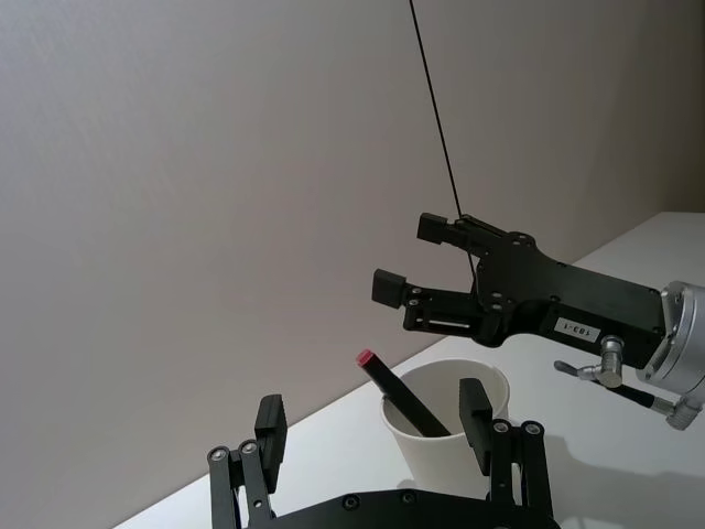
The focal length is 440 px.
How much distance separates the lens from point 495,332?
22.7 centimetres

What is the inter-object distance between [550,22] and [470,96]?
0.561ft

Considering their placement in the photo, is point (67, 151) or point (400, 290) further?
point (67, 151)

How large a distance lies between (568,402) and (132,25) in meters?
0.545

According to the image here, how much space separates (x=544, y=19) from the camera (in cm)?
59.8

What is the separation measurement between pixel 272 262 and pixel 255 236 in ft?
0.117

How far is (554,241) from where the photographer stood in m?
0.685

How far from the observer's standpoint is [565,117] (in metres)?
0.648

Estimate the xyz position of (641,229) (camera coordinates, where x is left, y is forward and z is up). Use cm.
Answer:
(-50.3, 75.4, 5.0)

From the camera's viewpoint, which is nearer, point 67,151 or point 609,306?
point 609,306

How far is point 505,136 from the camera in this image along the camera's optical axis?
0.607 m

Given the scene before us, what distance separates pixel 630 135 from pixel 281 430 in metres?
0.785

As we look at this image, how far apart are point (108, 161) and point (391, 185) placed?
0.308 metres

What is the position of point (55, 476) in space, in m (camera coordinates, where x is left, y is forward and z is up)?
(0.286, 0.411, -0.209)

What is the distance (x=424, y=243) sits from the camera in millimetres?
575

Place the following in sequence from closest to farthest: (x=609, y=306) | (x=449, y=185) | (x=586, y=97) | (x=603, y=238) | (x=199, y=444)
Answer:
1. (x=609, y=306)
2. (x=199, y=444)
3. (x=449, y=185)
4. (x=586, y=97)
5. (x=603, y=238)

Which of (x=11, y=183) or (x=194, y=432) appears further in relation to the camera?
(x=194, y=432)

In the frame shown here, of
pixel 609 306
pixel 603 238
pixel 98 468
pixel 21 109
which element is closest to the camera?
pixel 609 306

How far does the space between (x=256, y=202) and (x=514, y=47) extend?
413mm

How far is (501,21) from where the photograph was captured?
1.866 feet

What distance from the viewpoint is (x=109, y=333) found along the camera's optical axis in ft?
1.371

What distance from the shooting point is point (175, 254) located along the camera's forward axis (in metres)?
0.437

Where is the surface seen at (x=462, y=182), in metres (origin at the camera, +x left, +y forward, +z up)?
(-0.146, 0.589, 0.103)
